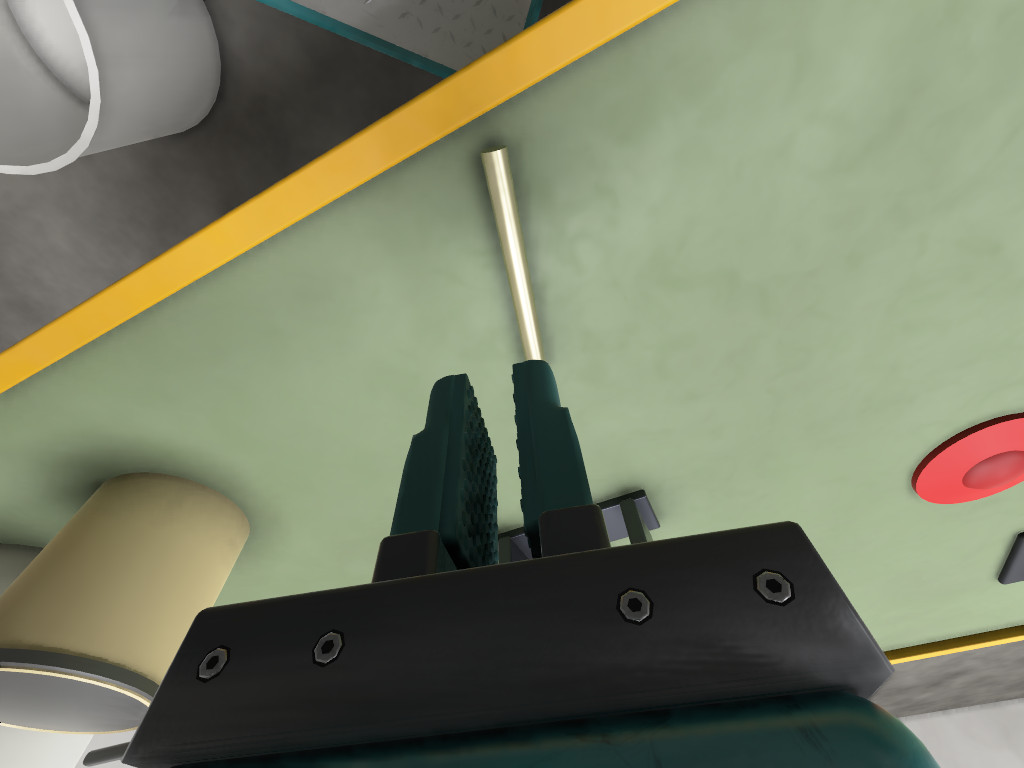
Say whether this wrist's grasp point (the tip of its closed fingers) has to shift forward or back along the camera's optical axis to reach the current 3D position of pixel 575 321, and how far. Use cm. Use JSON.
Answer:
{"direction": "forward", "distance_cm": 11.8}

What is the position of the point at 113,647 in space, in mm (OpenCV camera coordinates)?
(-224, 148, 240)

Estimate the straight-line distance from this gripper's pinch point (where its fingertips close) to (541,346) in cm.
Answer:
12.3

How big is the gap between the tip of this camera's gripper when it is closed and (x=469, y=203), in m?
0.125

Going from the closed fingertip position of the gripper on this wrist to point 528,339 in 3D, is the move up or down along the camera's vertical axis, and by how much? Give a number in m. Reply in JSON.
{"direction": "up", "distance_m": 0.035}

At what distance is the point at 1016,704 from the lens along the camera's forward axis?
3.561m

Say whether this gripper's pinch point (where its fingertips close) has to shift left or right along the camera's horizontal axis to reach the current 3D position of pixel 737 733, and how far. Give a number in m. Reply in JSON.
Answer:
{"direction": "right", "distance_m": 0.026}

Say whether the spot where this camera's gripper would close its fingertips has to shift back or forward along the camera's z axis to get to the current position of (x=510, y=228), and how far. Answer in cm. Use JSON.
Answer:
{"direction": "forward", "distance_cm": 7.2}

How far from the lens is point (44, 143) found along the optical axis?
0.730 metres

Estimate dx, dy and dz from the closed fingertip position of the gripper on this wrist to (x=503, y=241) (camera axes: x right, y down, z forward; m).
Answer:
(-0.002, -0.079, 0.077)

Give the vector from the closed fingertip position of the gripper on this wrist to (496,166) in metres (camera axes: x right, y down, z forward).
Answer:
(-0.004, -0.105, 0.056)

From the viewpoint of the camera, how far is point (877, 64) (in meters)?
0.179

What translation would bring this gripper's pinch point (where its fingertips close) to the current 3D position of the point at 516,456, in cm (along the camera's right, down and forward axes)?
(0.6, 4.4, 18.6)

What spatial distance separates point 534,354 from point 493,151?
0.350 ft

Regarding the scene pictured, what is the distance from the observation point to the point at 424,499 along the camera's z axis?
86 millimetres

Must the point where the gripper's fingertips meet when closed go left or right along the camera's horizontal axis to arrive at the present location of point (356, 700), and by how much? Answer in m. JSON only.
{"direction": "left", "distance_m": 0.017}

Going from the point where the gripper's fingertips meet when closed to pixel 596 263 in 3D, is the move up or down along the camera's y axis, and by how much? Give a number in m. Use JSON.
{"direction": "up", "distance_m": 0.074}

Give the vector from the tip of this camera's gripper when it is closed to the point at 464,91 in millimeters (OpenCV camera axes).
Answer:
(-16, -126, 39)
